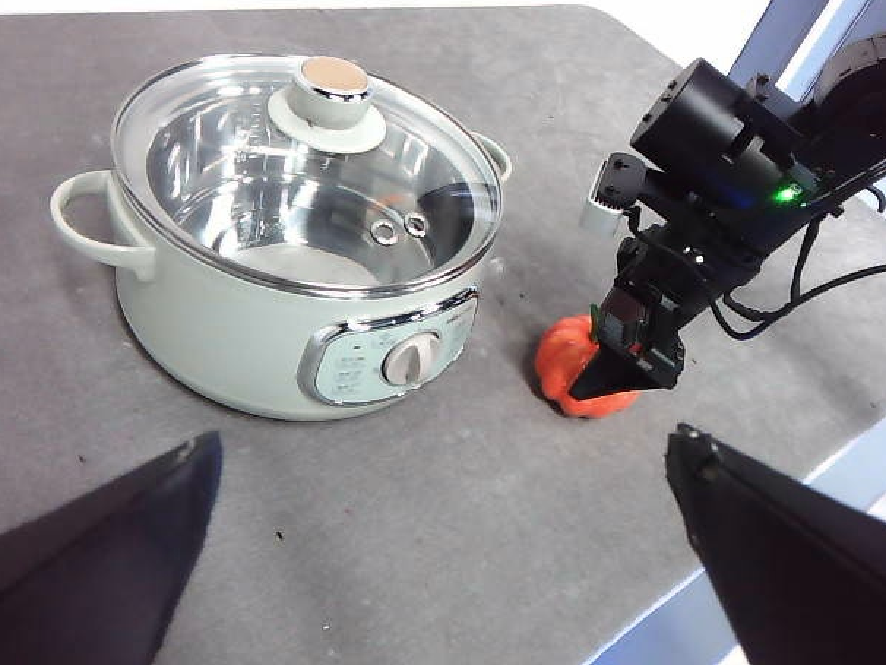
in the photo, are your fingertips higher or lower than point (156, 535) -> higher
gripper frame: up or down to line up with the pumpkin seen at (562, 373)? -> down
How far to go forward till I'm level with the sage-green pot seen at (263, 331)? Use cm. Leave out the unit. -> 22.0
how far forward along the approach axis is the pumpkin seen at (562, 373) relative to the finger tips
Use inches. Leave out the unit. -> 12.8
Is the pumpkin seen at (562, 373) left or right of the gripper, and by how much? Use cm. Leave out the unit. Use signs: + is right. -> 8.4
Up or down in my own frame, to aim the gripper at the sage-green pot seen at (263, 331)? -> down
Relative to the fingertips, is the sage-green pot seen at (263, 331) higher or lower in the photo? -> higher
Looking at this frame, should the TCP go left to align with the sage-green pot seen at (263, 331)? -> yep
